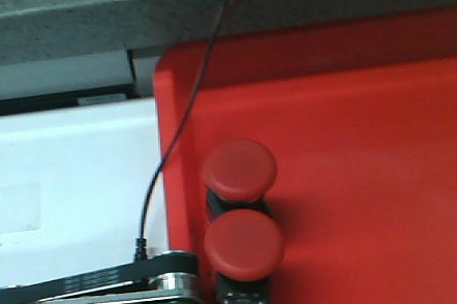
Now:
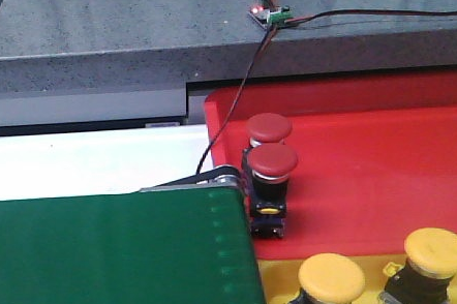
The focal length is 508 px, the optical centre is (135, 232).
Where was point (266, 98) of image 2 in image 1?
[246, 58]
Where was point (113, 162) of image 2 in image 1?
[30, 176]
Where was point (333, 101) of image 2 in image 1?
[348, 55]
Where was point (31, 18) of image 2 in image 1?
out of view
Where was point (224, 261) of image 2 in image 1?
out of view
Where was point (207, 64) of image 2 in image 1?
[149, 24]
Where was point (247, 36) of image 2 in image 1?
out of view
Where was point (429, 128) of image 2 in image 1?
out of view
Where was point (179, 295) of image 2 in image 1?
out of view
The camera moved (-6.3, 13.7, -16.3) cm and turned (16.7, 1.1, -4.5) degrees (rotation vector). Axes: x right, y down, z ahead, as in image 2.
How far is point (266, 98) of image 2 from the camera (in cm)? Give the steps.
Match in image 1: (246, 58)
Lens distortion: small
Corrected for the turn = (246, 58) rotated by (-16.7, -1.1, 4.5) degrees = (237, 221)
Disparity in y = 221 - 98 = 123 px
Pixels from centre = 221 - 232 = -11 px
Depth = (focal length × move down - pixels from centre × move ahead) / disparity = (508 × 13.7 - (-11) × (-16.3)) / 123 = (6959.6 - 179.3) / 123 = 6780.3 / 123 = 55.1 cm
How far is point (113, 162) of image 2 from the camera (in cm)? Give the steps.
Match in image 1: (30, 176)
Lens distortion: small
Corrected for the turn = (30, 176) rotated by (-16.7, -1.1, 4.5) degrees = (18, 317)
Disparity in y = 317 - 162 = 155 px
Pixels from centre = 317 - 232 = 85 px
Depth = (focal length × move down - pixels from centre × move ahead) / disparity = (508 × 13.7 - 85 × (-16.3)) / 155 = (6959.6 - (-1385.5)) / 155 = 8345.1 / 155 = 53.8 cm
